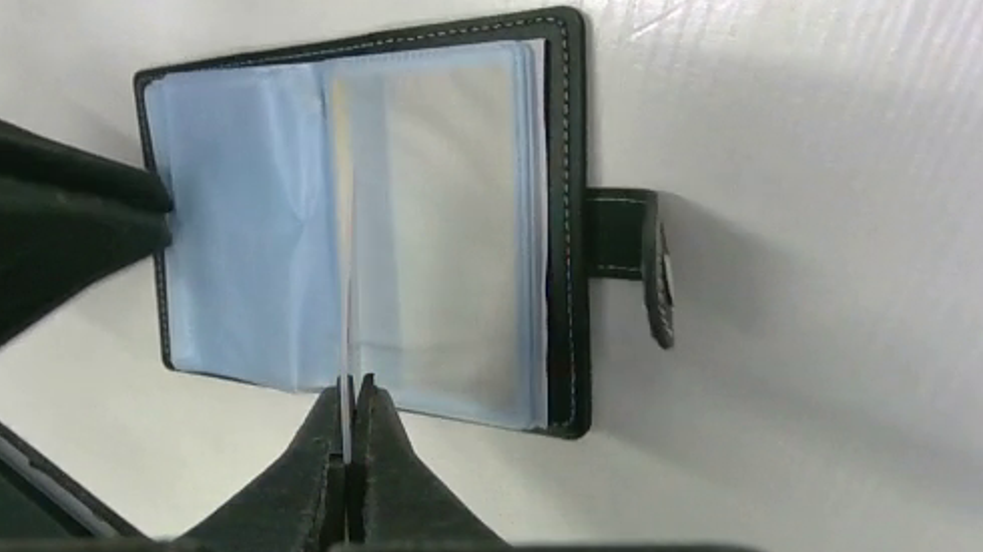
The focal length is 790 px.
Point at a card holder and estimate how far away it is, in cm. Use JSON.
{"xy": [275, 131], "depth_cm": 22.5}
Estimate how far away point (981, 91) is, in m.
0.137
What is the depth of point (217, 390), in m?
0.280
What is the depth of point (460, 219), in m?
0.199
